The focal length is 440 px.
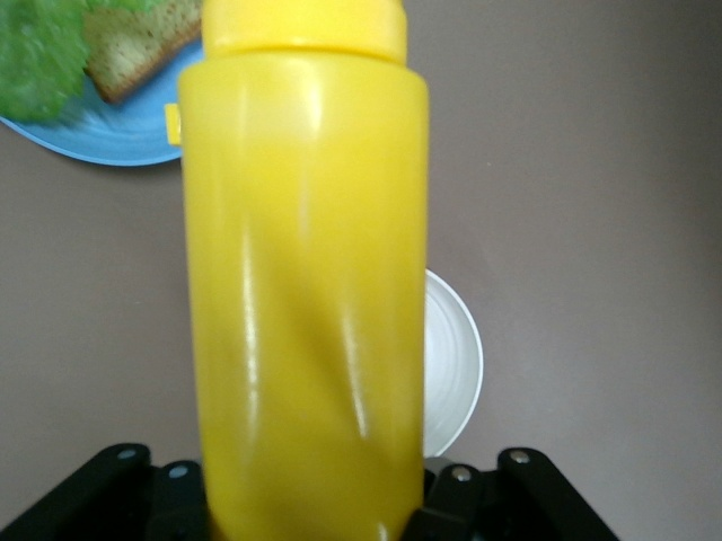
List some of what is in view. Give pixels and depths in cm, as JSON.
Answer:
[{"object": "bottle", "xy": [305, 281], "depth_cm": 7.4}, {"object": "blue plate", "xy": [120, 145], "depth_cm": 27.4}]

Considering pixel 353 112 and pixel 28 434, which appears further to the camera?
pixel 28 434

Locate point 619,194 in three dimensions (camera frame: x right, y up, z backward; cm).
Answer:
(20.4, 6.2, -34.5)

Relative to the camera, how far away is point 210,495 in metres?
0.091

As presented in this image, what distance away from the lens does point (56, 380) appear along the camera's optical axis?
32.6 cm

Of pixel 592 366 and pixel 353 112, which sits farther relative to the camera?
pixel 592 366

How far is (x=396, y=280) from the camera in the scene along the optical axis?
0.080 m

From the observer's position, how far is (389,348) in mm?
81

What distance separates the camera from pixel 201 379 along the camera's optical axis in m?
0.082

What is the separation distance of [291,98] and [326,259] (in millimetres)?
27

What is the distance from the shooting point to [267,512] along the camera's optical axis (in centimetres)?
8.1

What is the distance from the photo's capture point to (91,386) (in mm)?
331

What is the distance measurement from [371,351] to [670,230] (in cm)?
38.1

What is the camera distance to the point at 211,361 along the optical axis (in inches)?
3.13

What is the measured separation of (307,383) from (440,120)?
277 mm

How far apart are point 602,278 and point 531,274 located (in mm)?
64

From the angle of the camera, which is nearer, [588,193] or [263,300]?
[263,300]

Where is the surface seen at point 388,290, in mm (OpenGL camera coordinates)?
(4, -3, -79)
